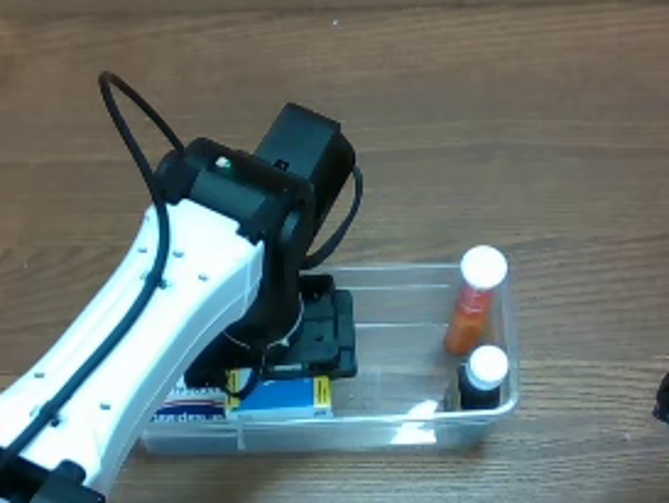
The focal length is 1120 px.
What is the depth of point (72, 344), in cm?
51.4
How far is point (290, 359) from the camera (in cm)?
75.3
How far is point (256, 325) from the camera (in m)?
0.71
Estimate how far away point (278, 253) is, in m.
0.61
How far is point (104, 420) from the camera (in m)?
0.49
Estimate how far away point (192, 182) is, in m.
0.58
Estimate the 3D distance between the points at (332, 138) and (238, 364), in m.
0.17
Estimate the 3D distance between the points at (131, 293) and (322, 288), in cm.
25.5
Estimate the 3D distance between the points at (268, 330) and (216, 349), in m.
0.06
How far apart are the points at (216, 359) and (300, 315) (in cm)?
6.6
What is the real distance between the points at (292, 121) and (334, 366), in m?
0.18
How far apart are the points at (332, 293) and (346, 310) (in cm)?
2.2
